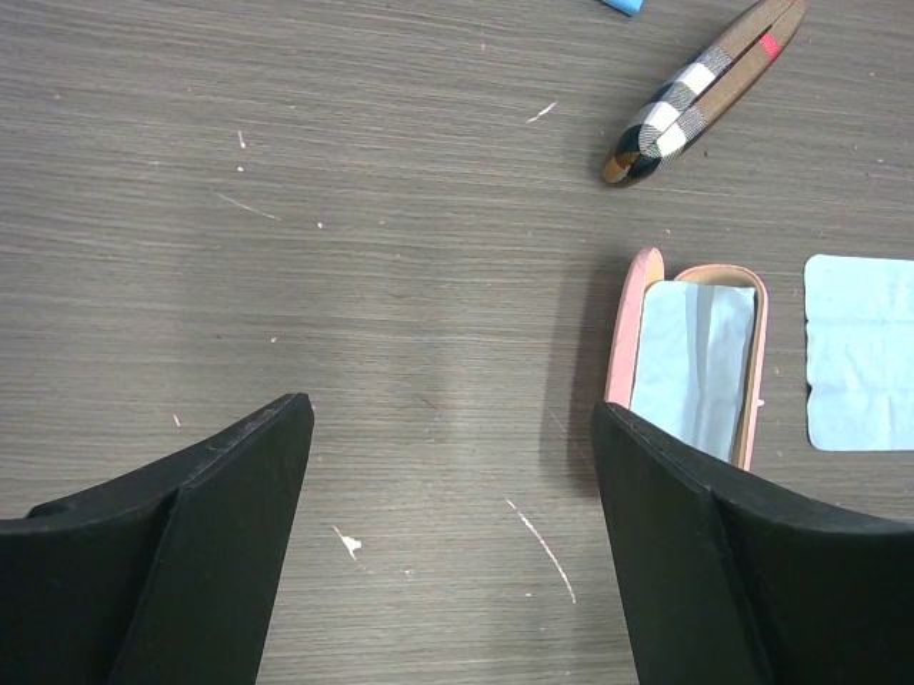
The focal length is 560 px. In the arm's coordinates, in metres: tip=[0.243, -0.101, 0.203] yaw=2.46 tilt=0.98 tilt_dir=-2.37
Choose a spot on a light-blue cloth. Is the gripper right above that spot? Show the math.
Light-blue cloth: pixel (859, 298)
Spot straight below the gripper: (393, 401)
Gap right in the picture ≈ 0.326 m
Gap up in the picture ≈ 0.075 m
Picture right, in the arm's axes = (cos(yaw), sin(yaw)) = (cos(2.46), sin(2.46)) = (-0.777, 0.630)
Picture up, in the arm's axes = (-sin(yaw), cos(yaw)) = (-0.630, -0.777)
Move = gap right · picture right + gap up · picture up = 0.326 · (-0.777, 0.630) + 0.075 · (-0.630, -0.777) = (-0.301, 0.147) m
New position = tip + move = (0.243, -0.101) + (-0.301, 0.147) = (-0.058, 0.046) m
Distance to move = √((-0.301)² + 0.147²) = 0.335 m
Lined up (within 0.02 m)? 0.335 ≥ 0.02, so no
